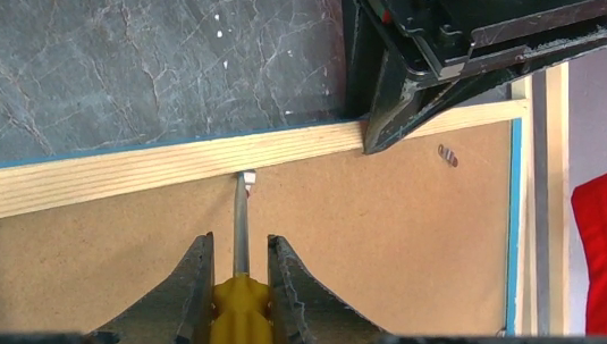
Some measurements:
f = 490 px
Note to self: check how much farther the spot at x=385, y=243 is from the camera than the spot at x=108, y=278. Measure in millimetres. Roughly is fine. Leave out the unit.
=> 130
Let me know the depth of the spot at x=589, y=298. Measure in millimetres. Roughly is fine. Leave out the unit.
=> 372
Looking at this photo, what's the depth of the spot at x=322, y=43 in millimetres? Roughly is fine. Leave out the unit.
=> 272
